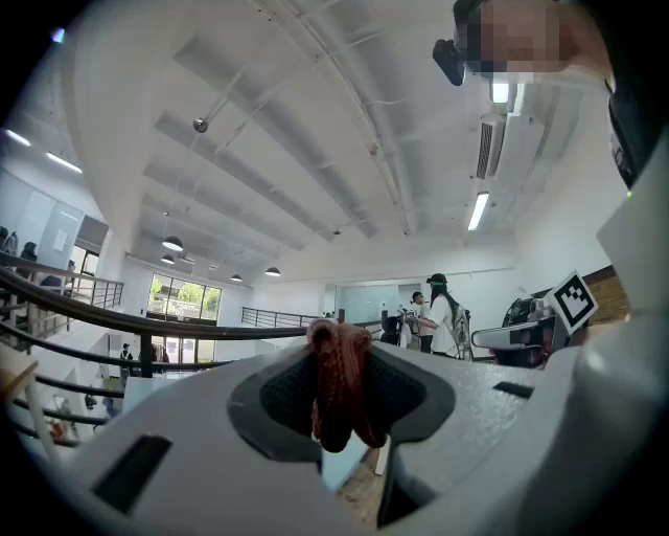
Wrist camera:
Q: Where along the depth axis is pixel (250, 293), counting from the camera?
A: 703.7 cm
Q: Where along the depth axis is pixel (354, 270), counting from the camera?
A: 494.8 cm
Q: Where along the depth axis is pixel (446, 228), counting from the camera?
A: 393.4 cm
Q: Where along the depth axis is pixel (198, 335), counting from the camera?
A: 68.8 cm
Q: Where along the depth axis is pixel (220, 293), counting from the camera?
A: 607.9 cm
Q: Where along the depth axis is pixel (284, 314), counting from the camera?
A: 569.9 cm
